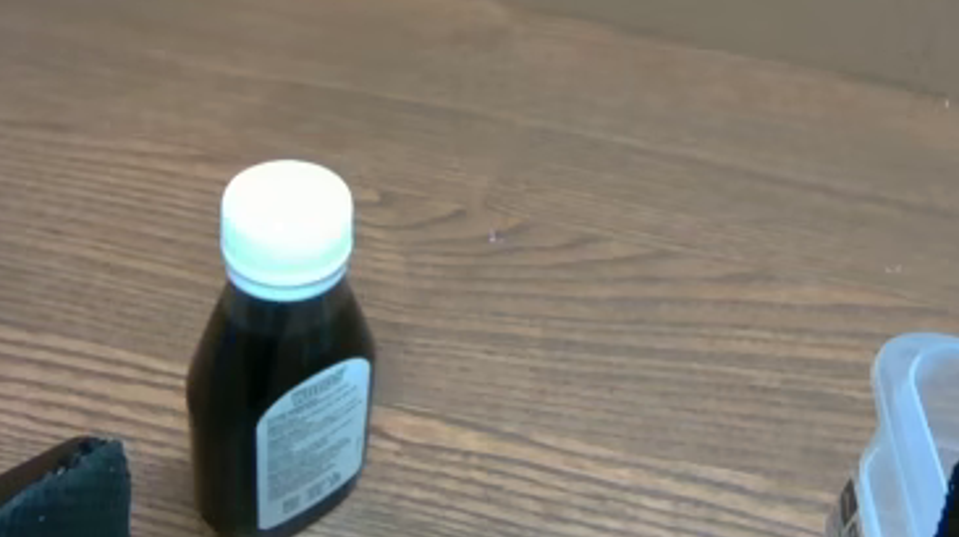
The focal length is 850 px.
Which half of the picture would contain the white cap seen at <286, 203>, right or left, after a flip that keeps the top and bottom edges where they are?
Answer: right
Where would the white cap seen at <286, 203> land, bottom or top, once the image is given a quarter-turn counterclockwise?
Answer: bottom
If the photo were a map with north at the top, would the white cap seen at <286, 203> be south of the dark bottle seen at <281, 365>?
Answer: no
